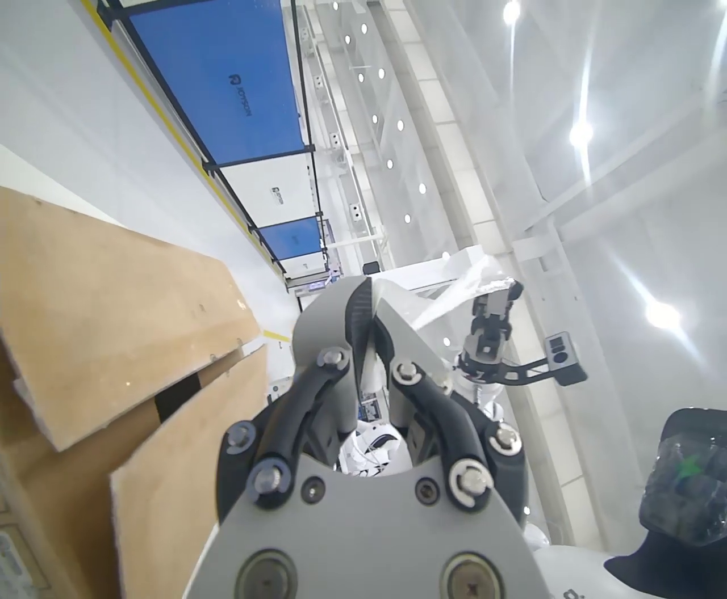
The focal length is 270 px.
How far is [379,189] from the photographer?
291.03 inches

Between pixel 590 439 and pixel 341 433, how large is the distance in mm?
6527

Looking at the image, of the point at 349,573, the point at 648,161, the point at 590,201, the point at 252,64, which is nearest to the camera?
the point at 349,573

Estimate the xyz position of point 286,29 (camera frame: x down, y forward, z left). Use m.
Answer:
(-1.860, 1.756, 0.596)

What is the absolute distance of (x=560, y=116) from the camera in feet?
12.887

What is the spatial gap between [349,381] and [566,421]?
670.5cm

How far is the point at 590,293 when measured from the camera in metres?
4.330

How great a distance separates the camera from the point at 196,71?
5.979ft

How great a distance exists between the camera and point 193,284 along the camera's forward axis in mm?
259

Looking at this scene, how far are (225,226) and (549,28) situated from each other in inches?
211.87

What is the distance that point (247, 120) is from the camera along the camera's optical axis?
230.9 cm

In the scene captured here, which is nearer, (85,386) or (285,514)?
(285,514)

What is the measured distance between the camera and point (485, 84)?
489.1cm

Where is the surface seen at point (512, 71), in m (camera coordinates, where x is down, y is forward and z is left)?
(-3.889, 4.365, -2.381)

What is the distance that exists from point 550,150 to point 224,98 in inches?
184.06

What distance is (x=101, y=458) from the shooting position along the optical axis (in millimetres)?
126

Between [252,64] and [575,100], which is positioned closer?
[252,64]

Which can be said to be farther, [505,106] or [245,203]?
[505,106]

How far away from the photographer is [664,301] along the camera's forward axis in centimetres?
339.1

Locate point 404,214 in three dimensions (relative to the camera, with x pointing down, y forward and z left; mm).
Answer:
(-2280, 7320, -870)

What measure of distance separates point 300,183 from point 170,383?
3511mm

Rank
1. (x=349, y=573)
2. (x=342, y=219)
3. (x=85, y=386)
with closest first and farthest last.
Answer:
1. (x=349, y=573)
2. (x=85, y=386)
3. (x=342, y=219)

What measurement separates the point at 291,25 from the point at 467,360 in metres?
2.629
